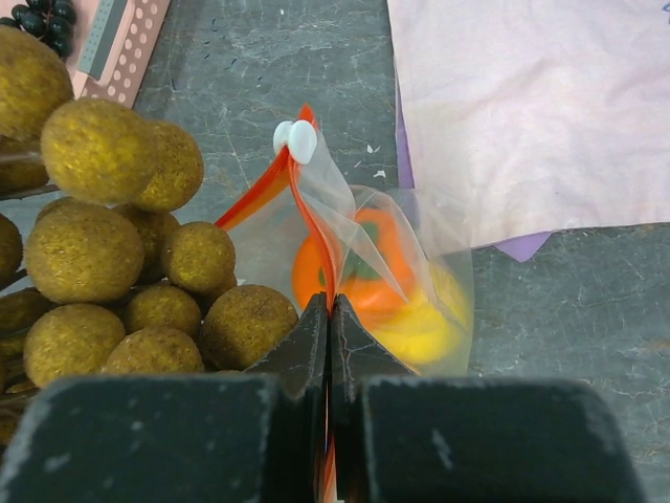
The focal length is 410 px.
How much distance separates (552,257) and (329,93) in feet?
0.806

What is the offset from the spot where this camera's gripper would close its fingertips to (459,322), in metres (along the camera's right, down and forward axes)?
(0.108, 0.042, 0.198)

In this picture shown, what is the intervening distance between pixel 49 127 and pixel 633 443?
439 millimetres

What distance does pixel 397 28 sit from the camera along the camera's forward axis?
363 millimetres

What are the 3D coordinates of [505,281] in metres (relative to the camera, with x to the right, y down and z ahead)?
(0.148, 0.025, 0.353)

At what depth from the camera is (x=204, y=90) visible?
1.278ft

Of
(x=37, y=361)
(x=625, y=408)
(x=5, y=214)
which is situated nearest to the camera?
(x=37, y=361)

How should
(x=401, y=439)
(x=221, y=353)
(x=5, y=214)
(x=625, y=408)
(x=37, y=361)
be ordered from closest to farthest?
(x=401, y=439) → (x=37, y=361) → (x=221, y=353) → (x=625, y=408) → (x=5, y=214)

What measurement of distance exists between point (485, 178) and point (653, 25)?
0.173 meters

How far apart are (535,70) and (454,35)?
7.4 cm

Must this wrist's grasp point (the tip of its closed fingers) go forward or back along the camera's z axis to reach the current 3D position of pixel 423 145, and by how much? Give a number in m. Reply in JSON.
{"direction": "forward", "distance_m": 0.209}

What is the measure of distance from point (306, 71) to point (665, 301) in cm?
37.1

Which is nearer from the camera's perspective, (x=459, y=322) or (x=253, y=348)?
(x=253, y=348)

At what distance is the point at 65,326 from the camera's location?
0.109m

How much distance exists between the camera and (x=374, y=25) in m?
0.376

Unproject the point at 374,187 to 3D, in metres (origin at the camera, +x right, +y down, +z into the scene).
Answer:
(0.035, -0.059, 0.367)

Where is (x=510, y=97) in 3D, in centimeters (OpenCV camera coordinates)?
(14.9, -13.2, 34.5)

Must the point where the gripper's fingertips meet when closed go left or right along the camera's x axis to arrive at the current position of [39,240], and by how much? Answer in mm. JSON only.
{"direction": "left", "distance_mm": 78}

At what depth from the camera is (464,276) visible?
0.356m

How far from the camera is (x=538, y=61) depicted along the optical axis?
336mm

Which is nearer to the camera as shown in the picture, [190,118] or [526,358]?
[526,358]

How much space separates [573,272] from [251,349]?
12.51 inches

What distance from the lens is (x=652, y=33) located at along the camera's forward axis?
324mm

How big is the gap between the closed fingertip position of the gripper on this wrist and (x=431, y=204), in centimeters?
23.3

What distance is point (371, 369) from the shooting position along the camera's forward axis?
0.268 ft

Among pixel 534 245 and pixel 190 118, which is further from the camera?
pixel 190 118

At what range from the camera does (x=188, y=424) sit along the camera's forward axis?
3.2 centimetres
